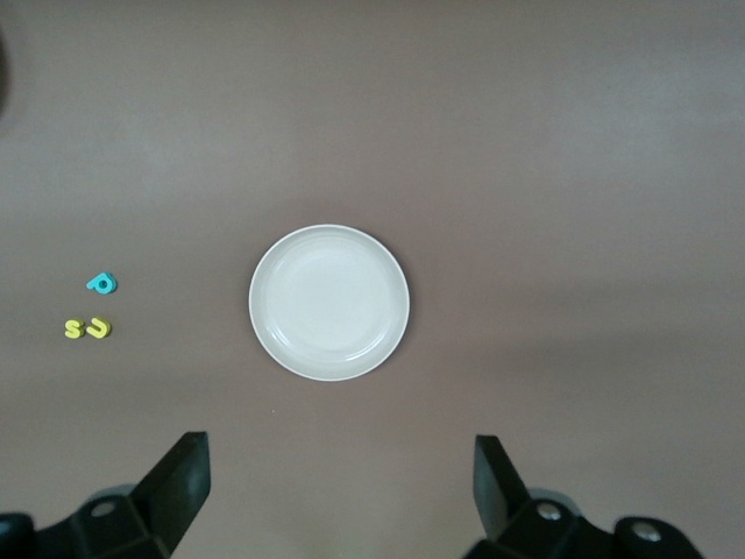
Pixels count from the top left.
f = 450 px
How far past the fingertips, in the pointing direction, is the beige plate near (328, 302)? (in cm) 41.3 cm
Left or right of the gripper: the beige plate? Left
